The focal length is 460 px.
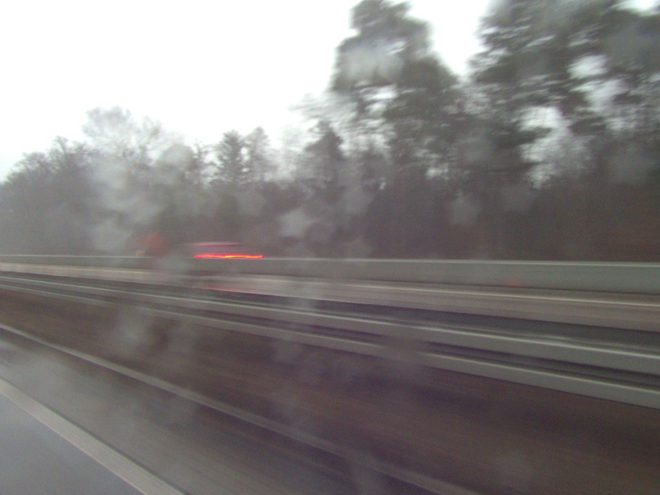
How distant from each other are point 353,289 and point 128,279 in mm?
4440

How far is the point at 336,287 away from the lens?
4.45 metres

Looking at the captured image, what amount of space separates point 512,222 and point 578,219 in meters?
18.4

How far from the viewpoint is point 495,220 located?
108ft

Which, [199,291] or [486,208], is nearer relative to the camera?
[199,291]

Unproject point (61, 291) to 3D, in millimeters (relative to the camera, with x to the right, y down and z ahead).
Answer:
(-5015, 802, 8532)

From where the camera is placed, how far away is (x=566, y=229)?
1142 inches

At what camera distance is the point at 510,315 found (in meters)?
3.91

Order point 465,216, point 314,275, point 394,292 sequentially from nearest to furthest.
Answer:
point 394,292, point 314,275, point 465,216

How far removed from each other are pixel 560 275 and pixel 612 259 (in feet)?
1.05

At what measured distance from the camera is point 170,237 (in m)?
54.7

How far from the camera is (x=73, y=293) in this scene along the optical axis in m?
8.22

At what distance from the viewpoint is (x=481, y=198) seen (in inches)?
1253

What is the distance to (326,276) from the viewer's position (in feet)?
14.9

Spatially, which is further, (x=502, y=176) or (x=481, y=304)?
(x=502, y=176)

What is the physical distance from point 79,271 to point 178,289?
2.92 m

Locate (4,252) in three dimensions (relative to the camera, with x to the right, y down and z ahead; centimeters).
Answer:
(-785, 12, 1101)

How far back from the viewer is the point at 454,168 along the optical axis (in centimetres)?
4050

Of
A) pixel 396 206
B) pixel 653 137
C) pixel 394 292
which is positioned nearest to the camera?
pixel 394 292

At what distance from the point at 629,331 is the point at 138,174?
75.0 metres

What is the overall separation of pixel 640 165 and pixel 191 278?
2375 cm

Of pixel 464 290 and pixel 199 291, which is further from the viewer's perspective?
pixel 199 291

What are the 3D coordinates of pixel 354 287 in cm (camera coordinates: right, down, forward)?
(23, 36, 429)
